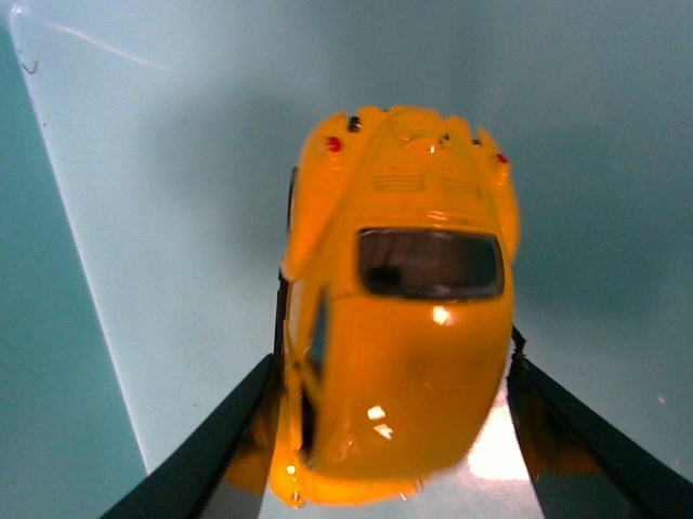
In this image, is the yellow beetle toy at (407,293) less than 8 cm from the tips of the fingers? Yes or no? Yes
